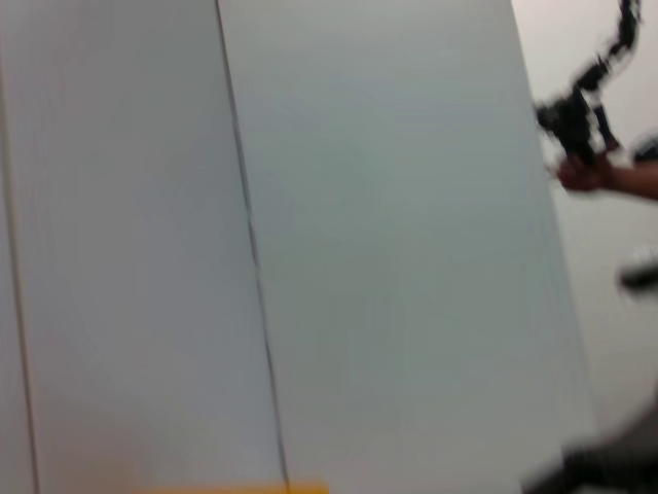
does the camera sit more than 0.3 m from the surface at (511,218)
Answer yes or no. Yes
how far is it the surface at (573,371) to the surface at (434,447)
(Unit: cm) I'd say 19.4 cm.
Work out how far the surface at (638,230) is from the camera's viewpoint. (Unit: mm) 2050 mm from the camera.
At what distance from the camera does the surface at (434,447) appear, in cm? About 79.4 cm from the camera.
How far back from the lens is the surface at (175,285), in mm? It's roughly 619 mm from the lens.
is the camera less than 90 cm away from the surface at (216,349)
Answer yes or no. Yes
